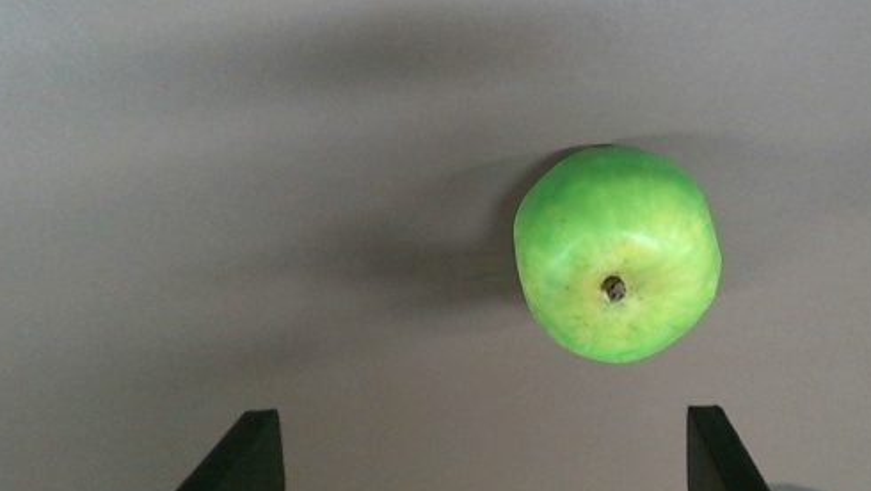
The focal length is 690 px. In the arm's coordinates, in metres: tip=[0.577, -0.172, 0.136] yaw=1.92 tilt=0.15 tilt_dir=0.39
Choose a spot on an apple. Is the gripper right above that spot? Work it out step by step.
Apple: at (619, 257)
Where the gripper would land: (500, 222)
Error right in the picture ~ 0.044 m
Error up in the picture ~ 0.009 m, after correcting for the viewing angle (in raw pixels, the point is below the landing spot)
Picture right, in the arm's axes = (cos(yaw), sin(yaw)) = (cos(1.92), sin(1.92)) = (-0.342, 0.940)
Picture up, in the arm's axes = (-sin(yaw), cos(yaw)) = (-0.940, -0.342)
Move = error right * picture right + error up * picture up = 0.044 * (-0.342, 0.940) + 0.009 * (-0.940, -0.342) = (-0.024, 0.038) m
Target = tip + move = (0.577, -0.172) + (-0.024, 0.038) = (0.553, -0.134) m
Distance to move = sqrt((-0.024)**2 + 0.038**2) = 0.045 m
Lined up (within 0.02 m)? 0.045 >= 0.02, so no
